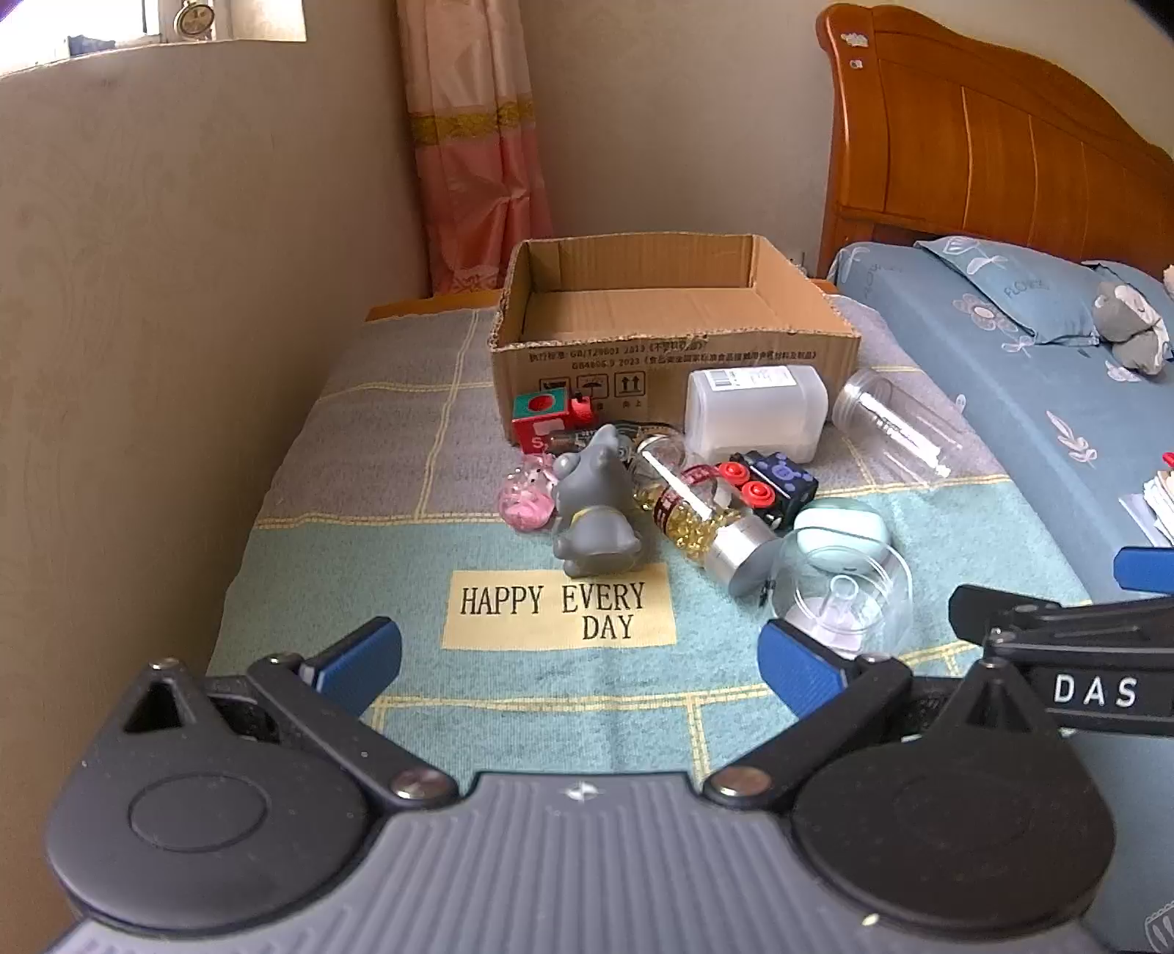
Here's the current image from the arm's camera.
The grey toy animal located at (596, 541) stays where it is. Does the cardboard box located at (613, 319) need to move up or down in the image to get there? down
is the grey toy animal located at (596, 541) narrow enough for a gripper opening of 30 mm? Yes or no? no
Benchmarked against the grey toy animal located at (596, 541), is the cardboard box located at (613, 319) farther or closer from the viewer's standpoint? farther
